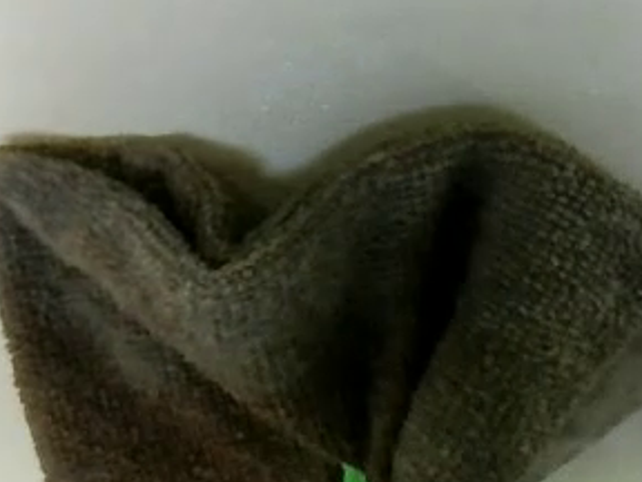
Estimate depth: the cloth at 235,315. Around 4.9 inches.
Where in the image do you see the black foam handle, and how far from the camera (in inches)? Not in this picture.
